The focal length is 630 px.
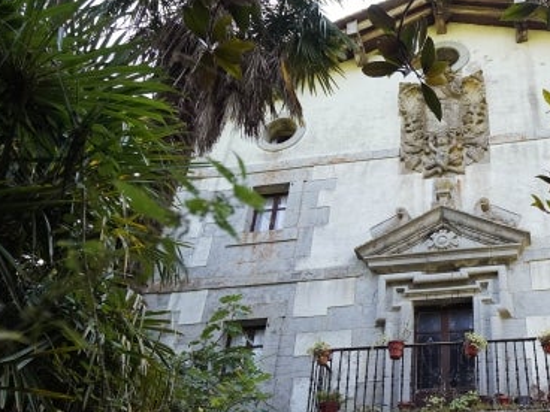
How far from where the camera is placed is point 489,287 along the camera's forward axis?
7333 millimetres

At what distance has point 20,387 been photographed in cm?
274

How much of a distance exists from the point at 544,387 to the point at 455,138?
3948mm

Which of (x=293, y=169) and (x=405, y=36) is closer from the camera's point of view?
(x=405, y=36)

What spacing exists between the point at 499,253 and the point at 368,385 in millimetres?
2308

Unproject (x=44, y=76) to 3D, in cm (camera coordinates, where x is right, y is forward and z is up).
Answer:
(-97, 315, 55)

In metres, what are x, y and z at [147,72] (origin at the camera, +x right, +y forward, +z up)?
(-0.57, 3.32, 0.63)

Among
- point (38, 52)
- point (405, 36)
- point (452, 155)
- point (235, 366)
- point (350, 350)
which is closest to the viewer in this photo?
point (405, 36)

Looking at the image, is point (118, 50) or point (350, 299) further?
point (350, 299)

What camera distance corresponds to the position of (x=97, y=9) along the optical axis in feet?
12.9

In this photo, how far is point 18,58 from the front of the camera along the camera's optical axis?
3.11m

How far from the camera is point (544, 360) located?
6456 mm

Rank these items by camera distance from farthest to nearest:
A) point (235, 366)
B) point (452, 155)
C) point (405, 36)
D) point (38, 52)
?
point (452, 155)
point (235, 366)
point (38, 52)
point (405, 36)

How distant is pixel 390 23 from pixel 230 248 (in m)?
6.91

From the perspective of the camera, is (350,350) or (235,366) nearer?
(235,366)

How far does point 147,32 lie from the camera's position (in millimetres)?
6452

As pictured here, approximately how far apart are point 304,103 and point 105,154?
25.0ft

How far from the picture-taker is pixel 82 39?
3.35m

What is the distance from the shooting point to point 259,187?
31.8 ft

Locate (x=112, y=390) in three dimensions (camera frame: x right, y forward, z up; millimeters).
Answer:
(-811, 3463, -972)

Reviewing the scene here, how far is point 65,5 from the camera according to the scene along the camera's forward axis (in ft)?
10.5

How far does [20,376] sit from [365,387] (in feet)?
14.5

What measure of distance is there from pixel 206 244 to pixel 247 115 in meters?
2.58
